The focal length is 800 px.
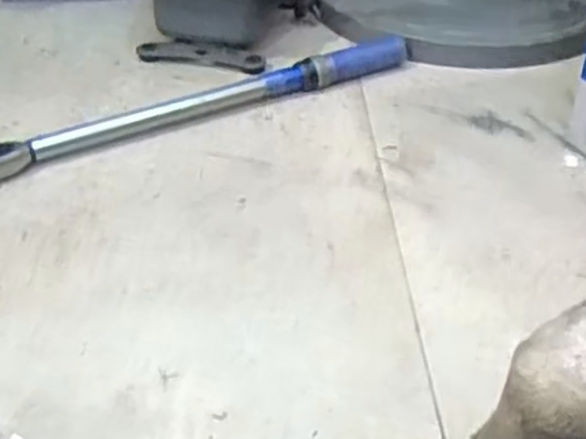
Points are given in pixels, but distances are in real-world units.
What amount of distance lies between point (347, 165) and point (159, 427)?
1.140ft

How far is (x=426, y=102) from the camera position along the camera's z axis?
0.898m

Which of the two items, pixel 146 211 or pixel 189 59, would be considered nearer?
pixel 146 211

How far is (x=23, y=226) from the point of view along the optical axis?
0.727 m

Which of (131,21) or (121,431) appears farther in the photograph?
(131,21)

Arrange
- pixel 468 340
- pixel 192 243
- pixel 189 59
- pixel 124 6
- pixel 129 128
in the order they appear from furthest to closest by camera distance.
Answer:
1. pixel 124 6
2. pixel 189 59
3. pixel 129 128
4. pixel 192 243
5. pixel 468 340

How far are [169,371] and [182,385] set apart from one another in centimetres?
1.7

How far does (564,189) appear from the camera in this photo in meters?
0.777

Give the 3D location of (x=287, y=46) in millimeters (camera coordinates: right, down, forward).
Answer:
(-7, -213, 991)

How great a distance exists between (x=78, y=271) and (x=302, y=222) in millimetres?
201

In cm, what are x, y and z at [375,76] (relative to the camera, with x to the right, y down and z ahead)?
(9.7, -16.6, 92.9)

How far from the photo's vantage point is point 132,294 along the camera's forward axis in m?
0.658

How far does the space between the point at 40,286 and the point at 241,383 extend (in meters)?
0.199

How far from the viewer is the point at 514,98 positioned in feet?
2.955

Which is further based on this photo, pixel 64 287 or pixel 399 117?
pixel 399 117

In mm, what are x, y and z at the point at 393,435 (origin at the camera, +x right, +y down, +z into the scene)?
(70, 151, 550)

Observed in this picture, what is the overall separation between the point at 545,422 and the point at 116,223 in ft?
1.576

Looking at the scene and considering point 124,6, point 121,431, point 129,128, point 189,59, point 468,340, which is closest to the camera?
point 121,431

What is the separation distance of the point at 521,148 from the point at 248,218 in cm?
30.6

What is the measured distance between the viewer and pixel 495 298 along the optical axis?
2.145 feet

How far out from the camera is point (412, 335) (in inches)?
24.77

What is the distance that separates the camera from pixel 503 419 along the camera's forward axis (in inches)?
13.92

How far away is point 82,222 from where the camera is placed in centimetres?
72.7
